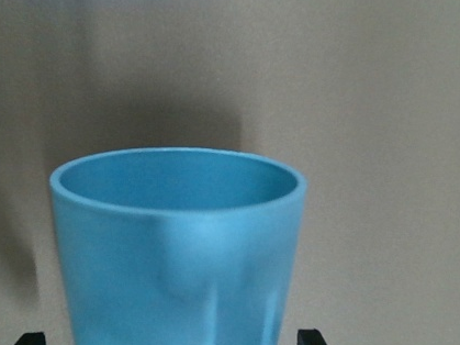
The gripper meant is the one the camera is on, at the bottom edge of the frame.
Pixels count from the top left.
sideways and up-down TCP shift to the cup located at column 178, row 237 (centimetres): right: 0 / up: 5
